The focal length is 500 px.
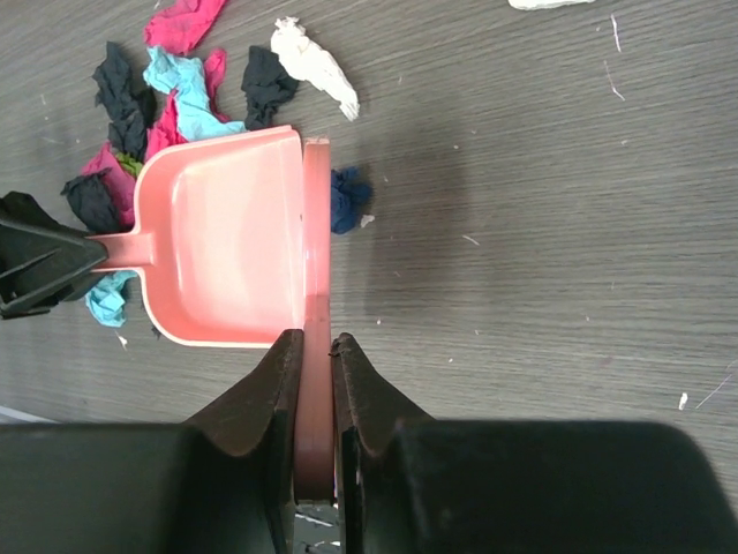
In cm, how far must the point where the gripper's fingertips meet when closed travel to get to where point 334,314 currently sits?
17.7

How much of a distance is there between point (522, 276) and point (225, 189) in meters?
0.205

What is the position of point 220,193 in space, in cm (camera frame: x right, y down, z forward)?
(-10.5, -5.9, 34.6)

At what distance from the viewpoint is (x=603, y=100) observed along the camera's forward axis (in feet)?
0.787

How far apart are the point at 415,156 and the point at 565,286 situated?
0.106 m

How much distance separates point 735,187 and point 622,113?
0.182 feet

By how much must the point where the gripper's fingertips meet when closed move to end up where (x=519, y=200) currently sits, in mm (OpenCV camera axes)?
(93, -59, 115)

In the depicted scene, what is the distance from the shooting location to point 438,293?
0.953 ft

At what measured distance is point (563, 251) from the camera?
257mm

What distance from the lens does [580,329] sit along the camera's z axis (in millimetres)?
258

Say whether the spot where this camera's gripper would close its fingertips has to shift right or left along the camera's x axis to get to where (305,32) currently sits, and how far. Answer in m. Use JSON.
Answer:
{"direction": "left", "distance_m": 0.023}

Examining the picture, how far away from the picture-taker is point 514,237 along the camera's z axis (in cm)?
26.7

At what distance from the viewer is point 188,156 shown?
1.110 feet

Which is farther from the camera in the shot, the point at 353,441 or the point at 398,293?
the point at 398,293

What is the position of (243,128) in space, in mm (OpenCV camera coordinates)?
(-86, -101, 336)

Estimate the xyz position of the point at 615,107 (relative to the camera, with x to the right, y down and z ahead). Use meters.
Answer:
(0.112, -0.077, 0.238)

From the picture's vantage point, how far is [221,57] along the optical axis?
33.9cm

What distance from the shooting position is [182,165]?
1.140 ft

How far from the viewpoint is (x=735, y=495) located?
0.237m

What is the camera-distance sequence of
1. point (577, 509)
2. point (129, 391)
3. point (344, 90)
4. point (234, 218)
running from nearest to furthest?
1. point (577, 509)
2. point (344, 90)
3. point (234, 218)
4. point (129, 391)

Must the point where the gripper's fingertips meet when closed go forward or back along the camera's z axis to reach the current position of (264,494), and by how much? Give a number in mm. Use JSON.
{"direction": "back", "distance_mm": 87}

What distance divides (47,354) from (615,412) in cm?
53.5

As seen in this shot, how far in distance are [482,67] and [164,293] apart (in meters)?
0.259

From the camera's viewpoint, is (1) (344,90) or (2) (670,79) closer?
(2) (670,79)

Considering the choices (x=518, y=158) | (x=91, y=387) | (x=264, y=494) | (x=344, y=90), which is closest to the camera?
(x=264, y=494)

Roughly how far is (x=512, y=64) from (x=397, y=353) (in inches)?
6.72
